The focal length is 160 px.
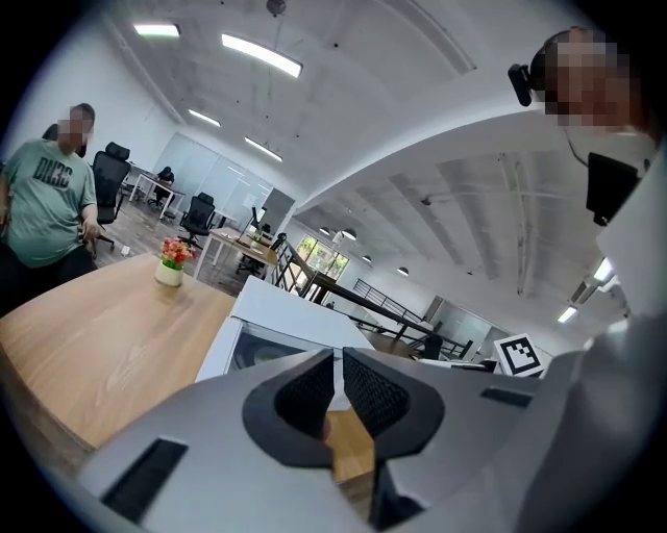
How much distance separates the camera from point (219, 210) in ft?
12.90

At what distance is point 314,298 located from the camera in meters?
1.37

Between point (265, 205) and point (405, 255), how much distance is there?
18.495 ft

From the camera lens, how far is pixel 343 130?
93.78 inches

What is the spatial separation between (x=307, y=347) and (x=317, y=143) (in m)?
4.08

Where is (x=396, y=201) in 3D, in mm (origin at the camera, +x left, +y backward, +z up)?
(-1557, -3690, 1734)

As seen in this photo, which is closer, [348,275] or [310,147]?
[310,147]

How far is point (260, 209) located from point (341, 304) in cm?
464.8

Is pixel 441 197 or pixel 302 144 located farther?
pixel 302 144

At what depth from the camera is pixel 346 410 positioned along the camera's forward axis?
457mm

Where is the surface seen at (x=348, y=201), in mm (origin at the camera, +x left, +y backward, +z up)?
(-432, -4984, 2261)

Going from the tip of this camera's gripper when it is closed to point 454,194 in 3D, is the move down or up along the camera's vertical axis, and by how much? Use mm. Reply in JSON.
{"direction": "up", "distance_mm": 1497}

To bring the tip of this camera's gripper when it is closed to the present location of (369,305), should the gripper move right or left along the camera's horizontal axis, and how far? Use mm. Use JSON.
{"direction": "right", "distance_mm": 345}

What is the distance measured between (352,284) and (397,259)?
2.15 metres

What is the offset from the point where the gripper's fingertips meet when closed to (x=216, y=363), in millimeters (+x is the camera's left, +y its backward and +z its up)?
(161, -45, -69)

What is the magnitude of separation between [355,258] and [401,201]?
10.154 feet

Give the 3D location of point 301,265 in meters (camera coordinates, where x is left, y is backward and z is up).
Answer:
(0.368, -1.680, 0.032)

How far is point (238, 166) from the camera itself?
3.87 metres

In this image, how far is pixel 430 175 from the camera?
2.41 m

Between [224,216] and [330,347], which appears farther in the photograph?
[224,216]

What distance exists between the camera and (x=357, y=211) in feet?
17.27

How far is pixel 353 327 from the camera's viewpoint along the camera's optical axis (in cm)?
58.7

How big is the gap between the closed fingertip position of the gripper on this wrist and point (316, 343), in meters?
0.28

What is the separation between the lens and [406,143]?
2.963 ft

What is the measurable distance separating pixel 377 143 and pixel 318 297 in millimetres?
2808

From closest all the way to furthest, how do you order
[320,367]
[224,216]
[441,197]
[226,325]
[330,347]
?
[320,367] < [226,325] < [330,347] < [441,197] < [224,216]

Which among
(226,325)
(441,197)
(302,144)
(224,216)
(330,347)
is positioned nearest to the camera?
(226,325)
